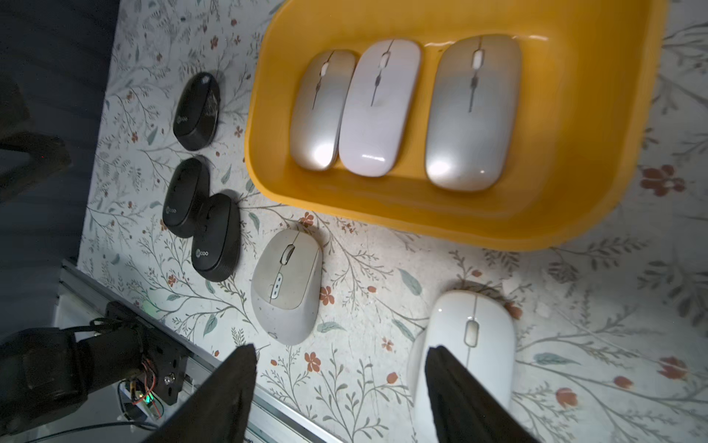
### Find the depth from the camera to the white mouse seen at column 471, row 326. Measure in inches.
The depth is 6.9 inches.

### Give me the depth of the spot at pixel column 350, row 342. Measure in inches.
Maybe 9.3 inches.

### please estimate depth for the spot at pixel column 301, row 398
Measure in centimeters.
25.3 centimeters.

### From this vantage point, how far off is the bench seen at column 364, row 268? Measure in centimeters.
I'd estimate 23.4 centimeters.

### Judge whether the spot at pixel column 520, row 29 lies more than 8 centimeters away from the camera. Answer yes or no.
Yes

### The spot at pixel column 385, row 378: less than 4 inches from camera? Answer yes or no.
No

